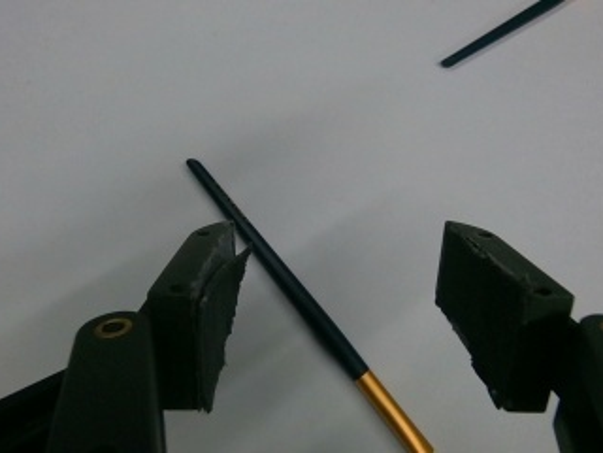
Q1. What's the range from the camera to the surface at (130, 344), in millimetres? Return JSON.
A1. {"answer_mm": 64}

Q2. Could you estimate how far the surface at (562, 421) is from the camera, in millimetres? Return JSON.
A2. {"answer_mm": 68}

Q3. Has the surface at (32, 261) got more than 70 mm of space between it and the camera? Return JSON.
A3. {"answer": true}

Q4. How much distance separates the camera from the surface at (287, 236), in millimetres? Return JSON.
A4. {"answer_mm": 173}

Q5. The surface at (112, 185) closer than 410 mm to the lens? Return JSON.
A5. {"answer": true}

Q6. The surface at (355, 397) or the surface at (400, 167): which one is farther away from the camera? Return JSON.
A6. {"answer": "surface at (400, 167)"}

Q7. If I drew a straight line from the surface at (562, 421) to the surface at (400, 167), how long would it be, in millimetres? Return JSON.
A7. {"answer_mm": 137}

